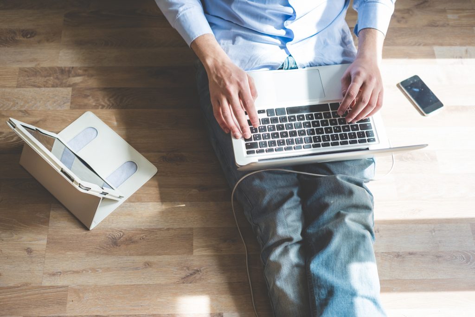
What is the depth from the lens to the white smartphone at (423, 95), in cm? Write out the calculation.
Edges: (406, 78), (434, 111)
Real size parallel to the image plane ≈ 16.1 cm
Size in the image = √((434 - 406)² + (111 - 78)²) = 43 px
Focal length ≈ 380 px
Distance from the camera = focal length × real size / size in the image = 380 × 16.1 / 43 = 142.3 cm
